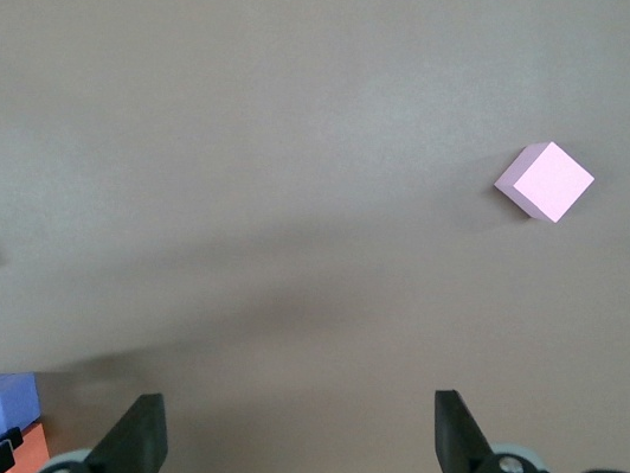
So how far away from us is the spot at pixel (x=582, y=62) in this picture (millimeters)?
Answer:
497 millimeters.
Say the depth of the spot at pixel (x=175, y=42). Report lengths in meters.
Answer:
0.533 meters.
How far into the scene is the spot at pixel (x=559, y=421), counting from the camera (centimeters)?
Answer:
55.7 centimeters.
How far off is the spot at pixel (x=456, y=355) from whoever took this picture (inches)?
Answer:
21.9 inches.
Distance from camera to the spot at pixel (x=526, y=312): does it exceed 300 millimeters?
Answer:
Yes.
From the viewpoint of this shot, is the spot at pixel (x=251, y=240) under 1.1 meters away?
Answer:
Yes.
